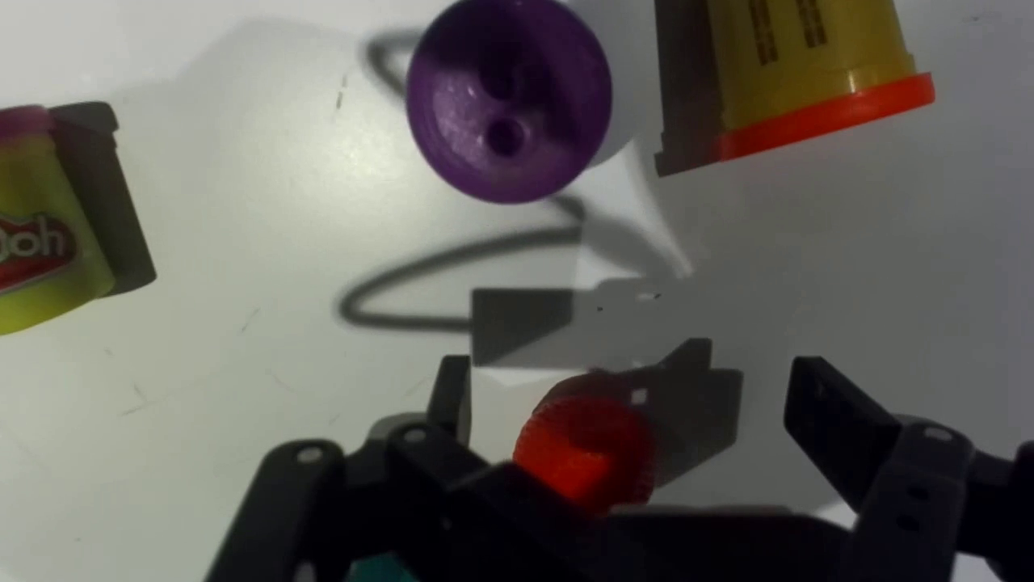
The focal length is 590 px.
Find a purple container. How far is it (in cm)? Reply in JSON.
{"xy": [507, 82], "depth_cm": 12.1}
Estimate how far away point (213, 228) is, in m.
0.195
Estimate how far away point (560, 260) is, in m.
0.196
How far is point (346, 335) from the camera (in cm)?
20.6
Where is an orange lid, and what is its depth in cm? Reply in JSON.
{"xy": [888, 99], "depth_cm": 13.3}
